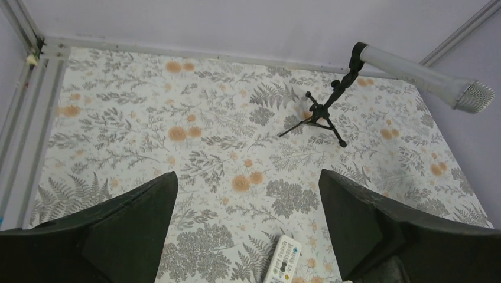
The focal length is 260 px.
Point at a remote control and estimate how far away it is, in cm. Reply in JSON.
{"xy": [280, 269], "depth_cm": 47.9}
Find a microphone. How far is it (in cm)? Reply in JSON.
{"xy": [463, 92], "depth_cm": 36.7}
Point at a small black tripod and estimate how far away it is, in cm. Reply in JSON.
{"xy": [319, 109], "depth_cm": 63.8}
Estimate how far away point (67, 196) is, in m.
0.46
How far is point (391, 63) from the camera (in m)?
0.45
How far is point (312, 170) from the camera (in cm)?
63.4
